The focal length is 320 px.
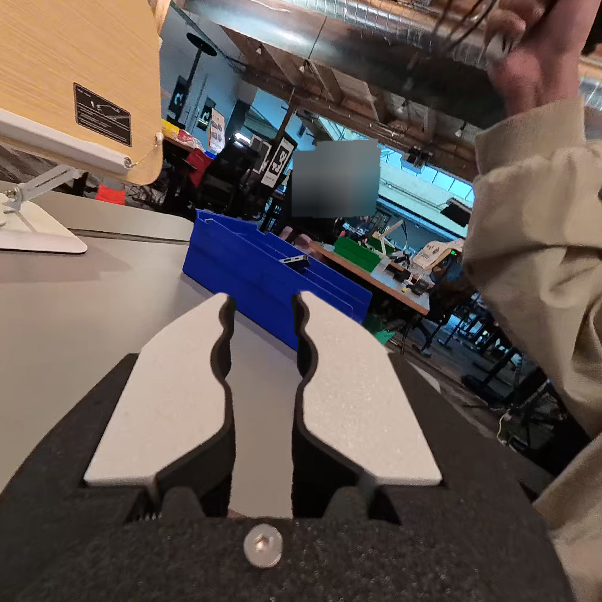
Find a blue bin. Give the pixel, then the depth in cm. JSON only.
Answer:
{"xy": [258, 282], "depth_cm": 46.9}

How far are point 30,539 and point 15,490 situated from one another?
0.037 feet

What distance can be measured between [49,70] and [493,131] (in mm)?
491

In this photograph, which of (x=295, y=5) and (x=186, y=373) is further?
(x=295, y=5)

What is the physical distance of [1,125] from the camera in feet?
0.804

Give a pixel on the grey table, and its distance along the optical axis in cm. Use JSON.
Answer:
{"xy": [8, 353], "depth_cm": 20.8}

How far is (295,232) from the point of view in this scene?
2225 millimetres

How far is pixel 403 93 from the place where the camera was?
13.575 feet

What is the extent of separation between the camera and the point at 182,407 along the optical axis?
0.072 m

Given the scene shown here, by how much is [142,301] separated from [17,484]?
13.71 inches

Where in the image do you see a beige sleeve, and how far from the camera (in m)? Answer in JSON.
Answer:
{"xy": [550, 269], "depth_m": 0.410}

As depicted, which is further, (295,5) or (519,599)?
(295,5)

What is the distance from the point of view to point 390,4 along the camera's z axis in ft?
11.564

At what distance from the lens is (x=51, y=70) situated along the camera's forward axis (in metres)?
0.299

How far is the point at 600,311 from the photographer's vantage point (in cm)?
41.2

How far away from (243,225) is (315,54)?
4831 mm

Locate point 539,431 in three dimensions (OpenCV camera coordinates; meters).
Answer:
(2.222, 1.267, 3.286)

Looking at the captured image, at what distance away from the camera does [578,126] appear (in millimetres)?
405

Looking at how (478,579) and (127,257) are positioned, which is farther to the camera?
(127,257)

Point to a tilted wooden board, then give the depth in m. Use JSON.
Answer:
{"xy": [8, 39], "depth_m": 0.266}

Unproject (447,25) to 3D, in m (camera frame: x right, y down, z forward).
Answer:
(1.308, -2.546, 3.374)
